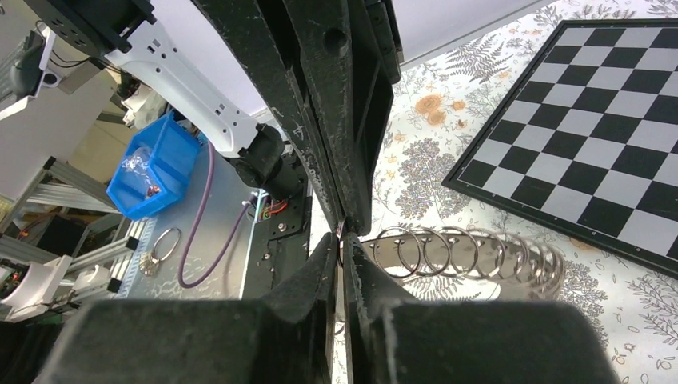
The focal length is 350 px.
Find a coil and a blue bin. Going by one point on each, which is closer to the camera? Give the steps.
Coil: at (535, 279), depth ≈ 35.7 cm
Blue bin: at (163, 136), depth ≈ 83.0 cm
Compare the depths: 35.7 < 83.0
Answer: coil
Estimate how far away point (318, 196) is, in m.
0.15
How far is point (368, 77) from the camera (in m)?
0.15
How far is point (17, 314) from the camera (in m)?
0.83
